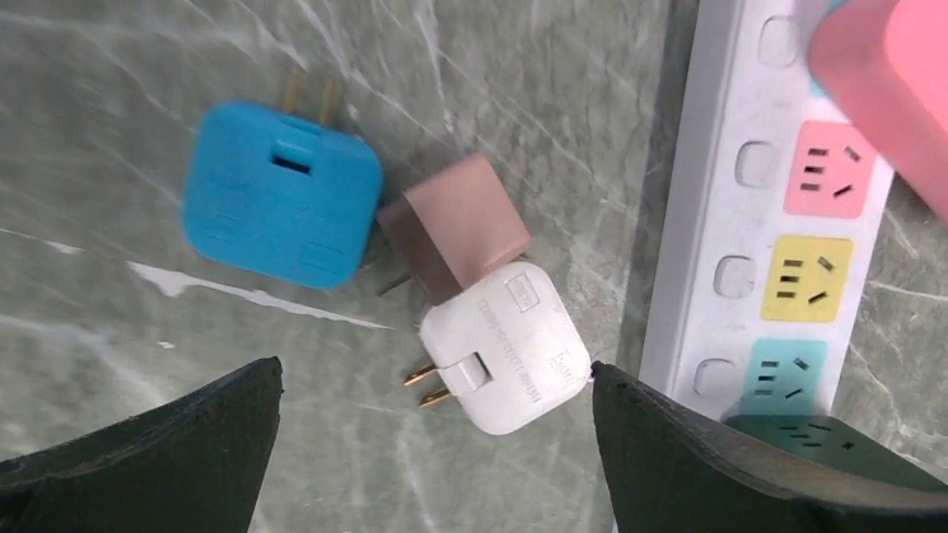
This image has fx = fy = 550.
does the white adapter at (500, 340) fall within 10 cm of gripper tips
yes
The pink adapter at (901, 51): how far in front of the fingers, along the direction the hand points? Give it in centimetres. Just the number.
9
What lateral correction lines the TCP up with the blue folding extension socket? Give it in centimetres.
6 to the left
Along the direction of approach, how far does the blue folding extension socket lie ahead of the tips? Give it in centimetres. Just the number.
7
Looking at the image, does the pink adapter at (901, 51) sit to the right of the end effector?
yes
